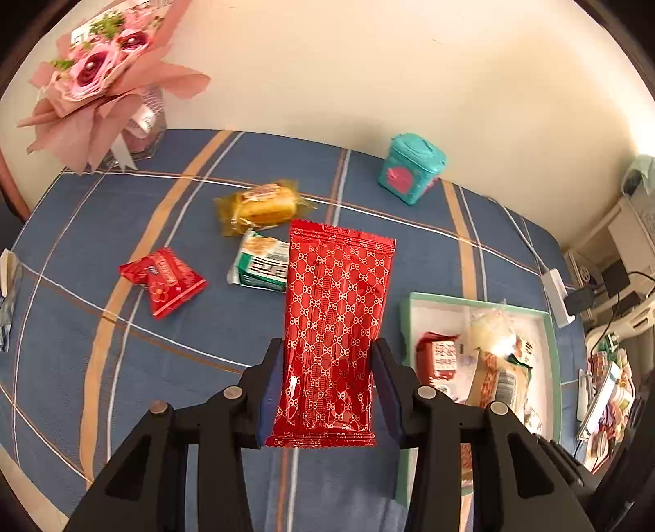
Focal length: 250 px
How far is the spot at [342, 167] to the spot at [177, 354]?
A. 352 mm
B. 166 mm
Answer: A.
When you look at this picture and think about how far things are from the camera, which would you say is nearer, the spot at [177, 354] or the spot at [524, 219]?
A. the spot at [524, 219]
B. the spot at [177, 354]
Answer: B.
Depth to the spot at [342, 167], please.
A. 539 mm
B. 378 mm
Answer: B.
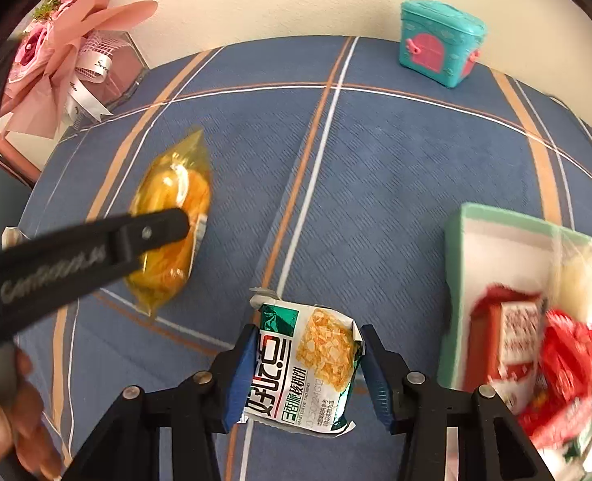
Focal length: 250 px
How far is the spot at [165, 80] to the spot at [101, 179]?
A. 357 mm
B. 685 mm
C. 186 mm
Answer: C.
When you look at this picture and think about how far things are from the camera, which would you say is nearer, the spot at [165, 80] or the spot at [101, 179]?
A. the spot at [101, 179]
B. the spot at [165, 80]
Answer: A.
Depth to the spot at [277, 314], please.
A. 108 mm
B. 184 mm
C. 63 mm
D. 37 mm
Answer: A.
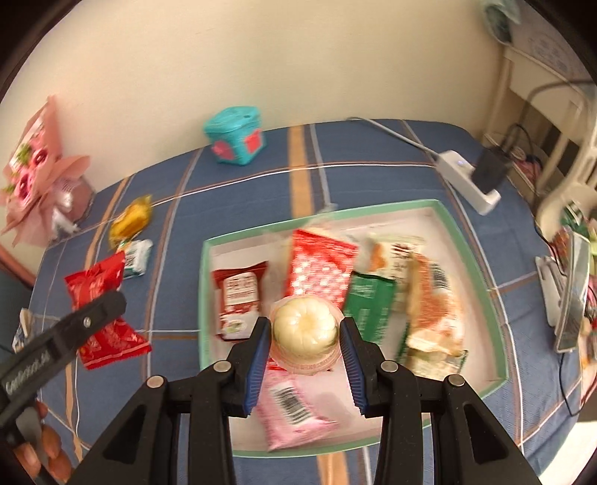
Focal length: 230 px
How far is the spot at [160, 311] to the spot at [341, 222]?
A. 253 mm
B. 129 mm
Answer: A.
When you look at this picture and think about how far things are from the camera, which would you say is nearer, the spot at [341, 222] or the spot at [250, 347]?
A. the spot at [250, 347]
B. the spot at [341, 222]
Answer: A.
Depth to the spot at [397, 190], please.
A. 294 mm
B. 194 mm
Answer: A.
